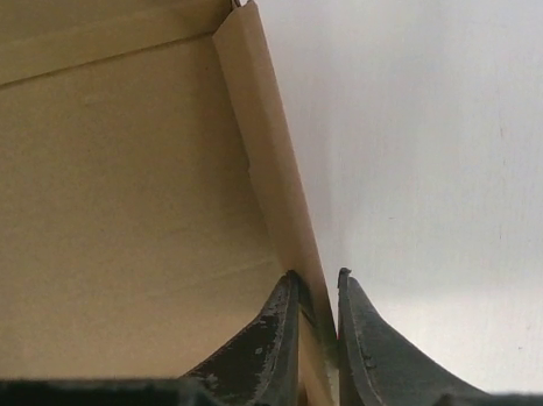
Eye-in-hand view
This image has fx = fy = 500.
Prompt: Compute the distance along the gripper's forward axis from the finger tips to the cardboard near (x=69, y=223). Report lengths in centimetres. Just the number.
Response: 1.2

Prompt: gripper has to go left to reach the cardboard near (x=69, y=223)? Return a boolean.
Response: true

